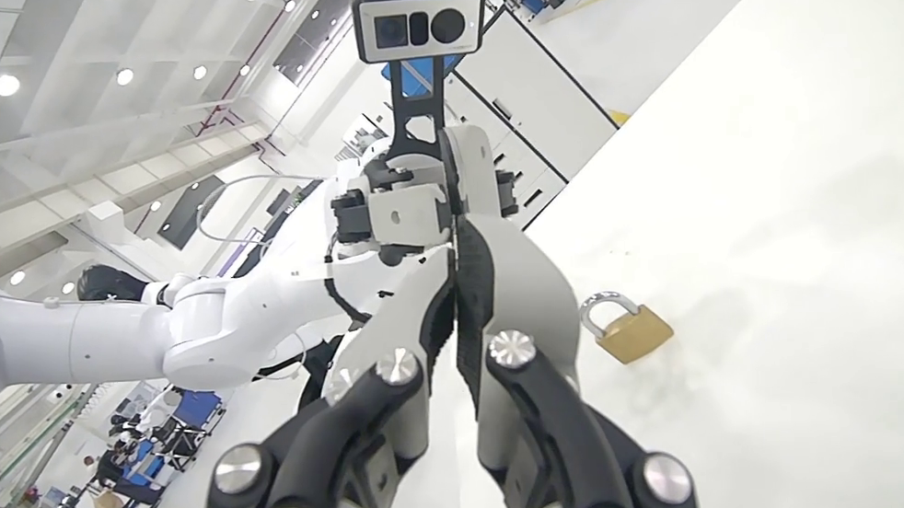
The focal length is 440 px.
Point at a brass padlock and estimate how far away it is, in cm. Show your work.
Pixel: (635, 332)
Edges: (603, 349), (639, 304)
Span in pixels = sqrt((639 - 603)^2 + (349 - 304)^2) = 58 px
Actual span: about 4.2 cm
Depth = focal length * actual span / span in pixels = 440 * 4.2 / 58 = 31.9 cm
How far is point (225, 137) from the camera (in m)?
6.12
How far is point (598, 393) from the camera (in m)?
0.33
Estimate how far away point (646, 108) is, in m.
0.55
